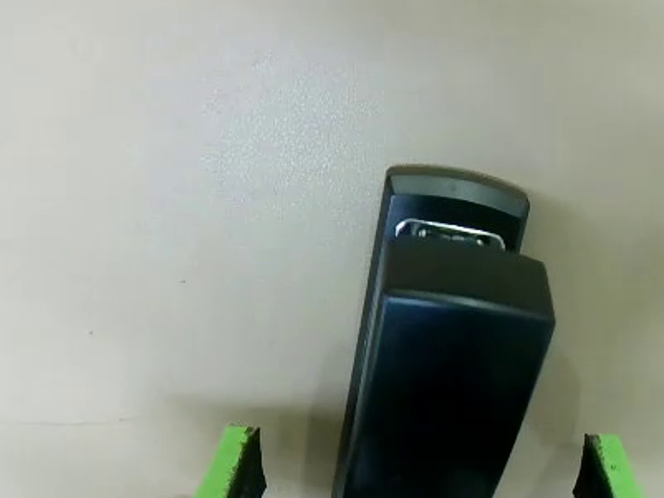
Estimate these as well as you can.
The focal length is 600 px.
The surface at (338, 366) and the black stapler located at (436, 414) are 5.5 centimeters apart.
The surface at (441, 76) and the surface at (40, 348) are 13.2 centimeters apart.
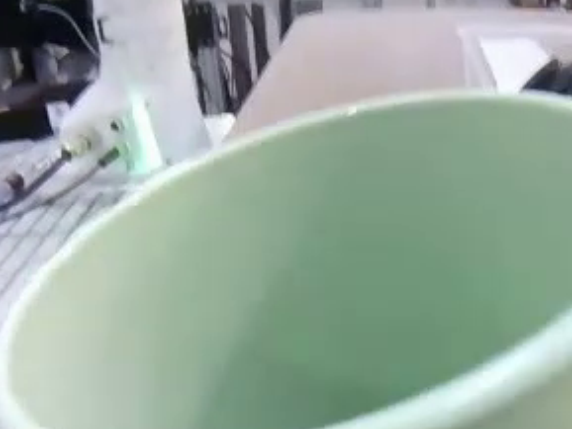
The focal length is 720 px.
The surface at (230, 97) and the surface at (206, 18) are 30.8 centimeters apart.
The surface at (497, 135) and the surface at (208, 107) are 233.8 centimeters apart.
